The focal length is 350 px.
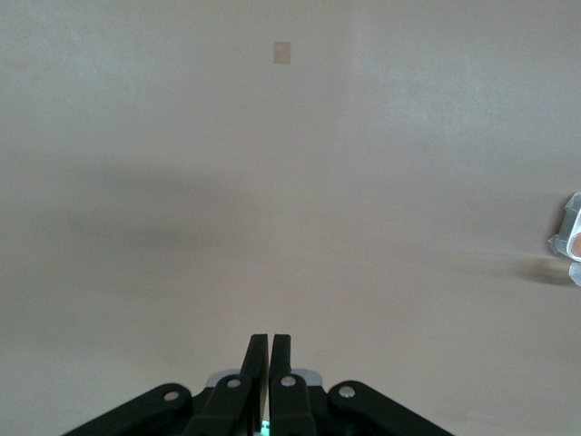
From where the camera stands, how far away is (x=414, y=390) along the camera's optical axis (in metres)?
0.64

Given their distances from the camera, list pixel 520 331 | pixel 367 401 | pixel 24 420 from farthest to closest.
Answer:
pixel 24 420 → pixel 520 331 → pixel 367 401

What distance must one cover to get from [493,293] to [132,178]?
2.042 ft

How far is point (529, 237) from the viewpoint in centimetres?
56.7

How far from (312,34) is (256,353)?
0.47 metres

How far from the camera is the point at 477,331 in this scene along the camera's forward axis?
61.2 cm

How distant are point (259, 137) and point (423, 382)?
1.714 feet

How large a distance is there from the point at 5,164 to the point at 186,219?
11.39 inches

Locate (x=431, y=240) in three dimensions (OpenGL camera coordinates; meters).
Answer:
(0.224, -0.030, -0.570)

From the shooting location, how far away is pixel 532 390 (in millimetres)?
641

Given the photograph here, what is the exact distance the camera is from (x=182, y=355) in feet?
2.06

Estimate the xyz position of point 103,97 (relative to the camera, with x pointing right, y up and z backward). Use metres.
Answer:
(-0.280, 0.184, -0.516)

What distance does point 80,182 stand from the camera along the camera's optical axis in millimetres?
548

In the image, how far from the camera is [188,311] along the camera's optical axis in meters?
0.60

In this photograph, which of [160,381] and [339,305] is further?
[160,381]

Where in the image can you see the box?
(570,237)

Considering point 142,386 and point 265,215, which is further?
point 142,386

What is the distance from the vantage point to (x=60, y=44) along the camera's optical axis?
498 mm
